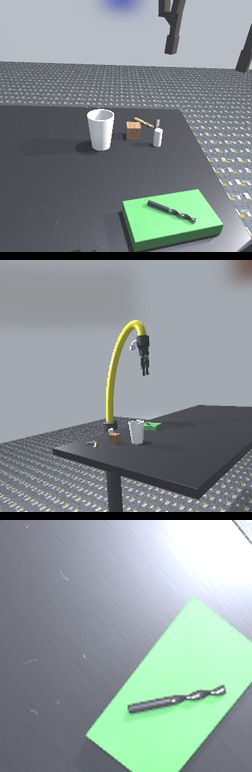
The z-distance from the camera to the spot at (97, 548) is 443 millimetres.
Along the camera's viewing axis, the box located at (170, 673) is 407 millimetres out.
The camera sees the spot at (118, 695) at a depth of 414 millimetres.
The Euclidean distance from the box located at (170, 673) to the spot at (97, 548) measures 131 millimetres.
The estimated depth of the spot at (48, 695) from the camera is 449 millimetres.
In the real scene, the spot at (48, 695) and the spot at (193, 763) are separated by 150 millimetres, point to point.
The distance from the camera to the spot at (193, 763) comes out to 427 millimetres.
